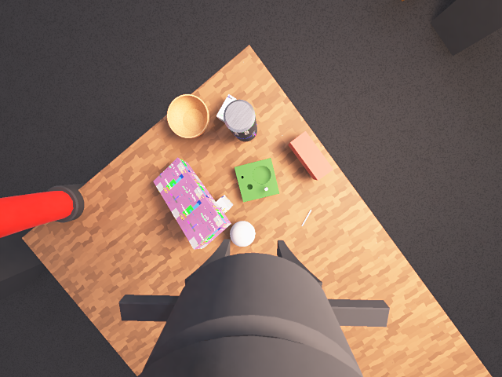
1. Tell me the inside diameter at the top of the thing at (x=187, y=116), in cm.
8.5 cm
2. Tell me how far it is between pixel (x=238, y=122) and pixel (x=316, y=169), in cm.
19.2 cm
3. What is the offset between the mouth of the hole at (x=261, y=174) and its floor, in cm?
0.7 cm
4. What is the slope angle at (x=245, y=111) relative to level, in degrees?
0 deg
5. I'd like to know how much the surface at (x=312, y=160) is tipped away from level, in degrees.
0 deg
